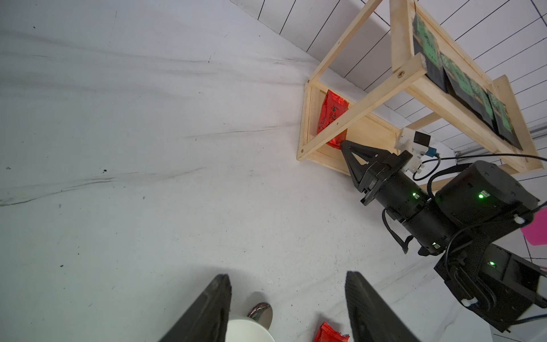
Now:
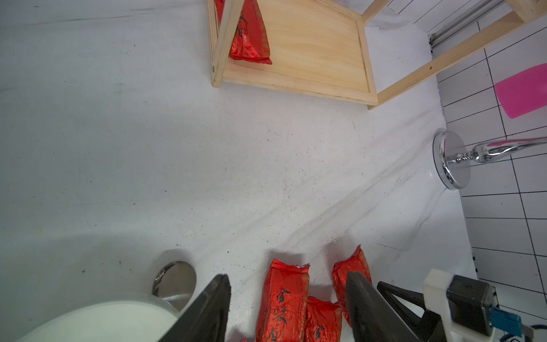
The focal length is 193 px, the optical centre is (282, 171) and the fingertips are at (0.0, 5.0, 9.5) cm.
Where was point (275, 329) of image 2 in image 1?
out of view
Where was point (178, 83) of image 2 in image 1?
[281, 173]
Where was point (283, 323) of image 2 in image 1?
out of view
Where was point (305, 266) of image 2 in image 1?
[345, 336]
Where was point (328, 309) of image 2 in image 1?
out of view
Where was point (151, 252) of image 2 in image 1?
[247, 290]
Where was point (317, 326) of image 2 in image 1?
out of view
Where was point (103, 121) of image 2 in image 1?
[239, 193]
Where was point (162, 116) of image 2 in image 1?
[269, 194]
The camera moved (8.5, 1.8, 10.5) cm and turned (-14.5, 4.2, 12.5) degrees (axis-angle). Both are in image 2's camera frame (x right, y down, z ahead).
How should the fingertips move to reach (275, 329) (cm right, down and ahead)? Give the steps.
Same point in image 1: out of view, so can't triangulate
Depth by eye: about 20.5 cm
Right of the camera: about -0.7 cm
Down from the camera: about 15.8 cm
Offset = (right, down, depth) - fingertips = (-0.7, 15.8, 20.5) - (0.0, 5.0, 9.5) = (-0.7, 10.8, 11.0) cm
Is that point where the fingertips would close? no
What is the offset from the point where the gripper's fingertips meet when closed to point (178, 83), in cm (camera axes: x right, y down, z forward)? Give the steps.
Same point in image 1: (281, 173)
Lens distortion: small
Corrected for the turn = (281, 173) rotated by (14.5, -4.2, -12.5) degrees = (262, 125)
Shift in x = 262 - 178 = 84 px
Pixels from centre = 262 - 282 = -20 px
Depth = (focal length * move right - pixels from centre * move ahead) / shift = (193 * 8.5 - (-20) * 10.5) / 84 = (1640.5 - (-210)) / 84 = 1850.5 / 84 = 22.0 cm
Right of the camera: about -11.9 cm
Down from the camera: about -9.5 cm
Offset = (right, down, depth) - fingertips = (-11.9, -9.5, 22.0) - (0.0, 5.0, 9.5) = (-11.9, -14.5, 12.5) cm
Is that point where the fingertips would close? no
